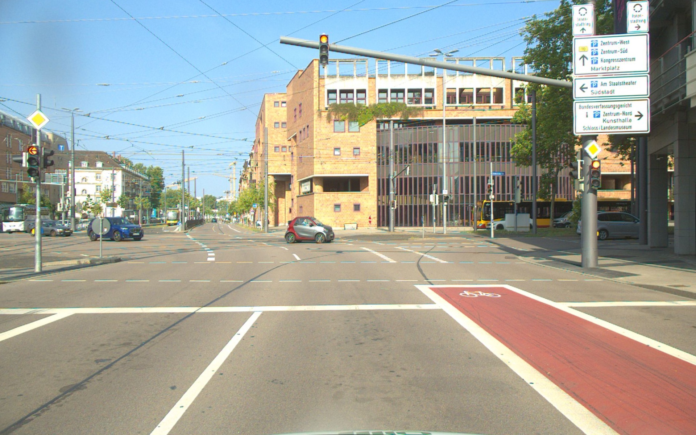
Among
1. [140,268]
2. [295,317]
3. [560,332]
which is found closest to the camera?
[560,332]

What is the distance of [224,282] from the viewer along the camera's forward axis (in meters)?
13.2

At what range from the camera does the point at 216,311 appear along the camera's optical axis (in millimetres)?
9301

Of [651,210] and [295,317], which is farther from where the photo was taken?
[651,210]

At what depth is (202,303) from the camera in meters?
10.1

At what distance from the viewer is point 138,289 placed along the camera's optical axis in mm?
11841

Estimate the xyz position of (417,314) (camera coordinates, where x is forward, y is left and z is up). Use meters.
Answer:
(9.12, -0.99, -1.50)

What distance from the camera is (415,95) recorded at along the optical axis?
75775 millimetres

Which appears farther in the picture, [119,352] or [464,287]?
[464,287]

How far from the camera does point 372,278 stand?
1465 centimetres

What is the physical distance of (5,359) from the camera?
6.08 metres

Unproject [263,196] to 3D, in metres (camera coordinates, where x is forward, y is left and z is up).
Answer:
(76.56, 11.81, 2.23)

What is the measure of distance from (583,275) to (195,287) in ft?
33.7

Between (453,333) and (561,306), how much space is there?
3.28m

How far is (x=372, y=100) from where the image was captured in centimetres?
7350

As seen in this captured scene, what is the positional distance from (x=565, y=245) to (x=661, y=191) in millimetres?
5551

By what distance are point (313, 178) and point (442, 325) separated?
66.4 meters

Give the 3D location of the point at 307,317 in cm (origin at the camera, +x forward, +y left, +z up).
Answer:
(877, 69, -148)

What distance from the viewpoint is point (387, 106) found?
72.1 metres

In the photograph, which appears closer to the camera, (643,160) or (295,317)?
(295,317)

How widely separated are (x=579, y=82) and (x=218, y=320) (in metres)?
14.2

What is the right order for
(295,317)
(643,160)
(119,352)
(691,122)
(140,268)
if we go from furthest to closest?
(643,160)
(691,122)
(140,268)
(295,317)
(119,352)

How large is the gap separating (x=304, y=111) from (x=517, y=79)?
2421 inches
